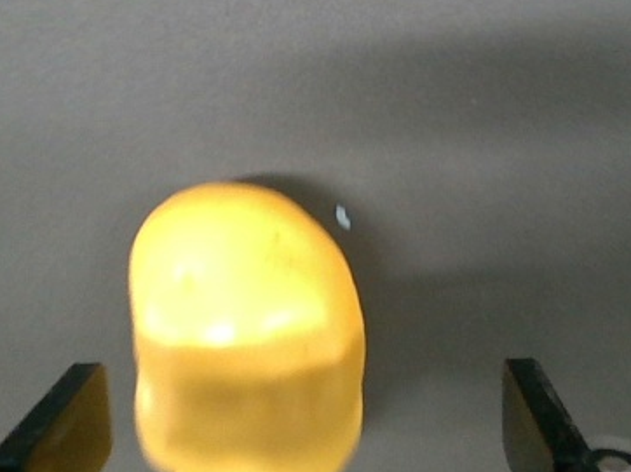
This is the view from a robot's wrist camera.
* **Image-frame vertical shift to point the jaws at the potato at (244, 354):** Up
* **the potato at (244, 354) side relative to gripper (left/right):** Left
